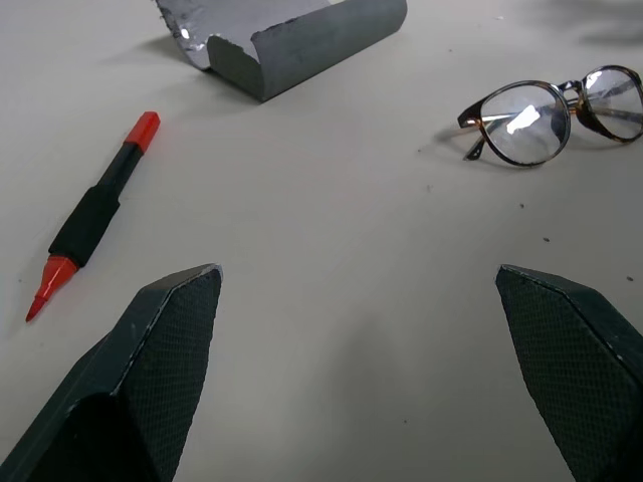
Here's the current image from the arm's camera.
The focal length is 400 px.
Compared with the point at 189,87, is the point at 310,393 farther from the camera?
no
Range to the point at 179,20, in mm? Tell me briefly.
Somewhere near 278 millimetres.
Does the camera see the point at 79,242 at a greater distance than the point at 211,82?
no
